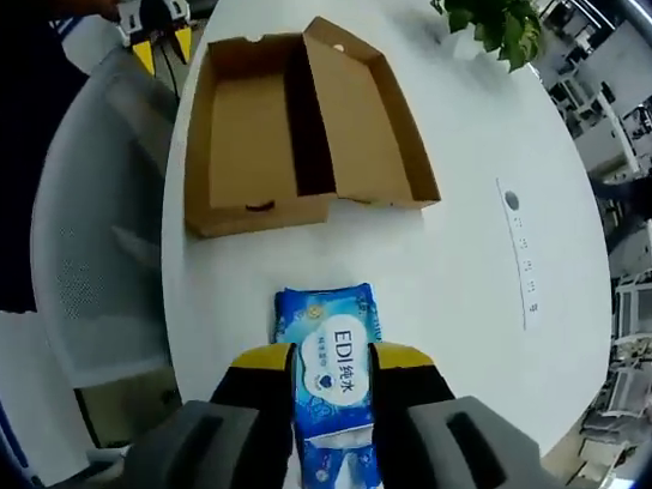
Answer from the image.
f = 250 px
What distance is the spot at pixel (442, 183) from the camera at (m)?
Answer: 0.369 metres
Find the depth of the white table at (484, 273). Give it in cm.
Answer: 34.8 centimetres
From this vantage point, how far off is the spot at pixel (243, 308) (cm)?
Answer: 29.3 centimetres
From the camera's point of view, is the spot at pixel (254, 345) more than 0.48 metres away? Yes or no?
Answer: no
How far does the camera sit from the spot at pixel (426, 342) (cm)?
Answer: 31.4 centimetres
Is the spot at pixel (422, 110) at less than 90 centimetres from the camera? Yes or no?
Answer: yes
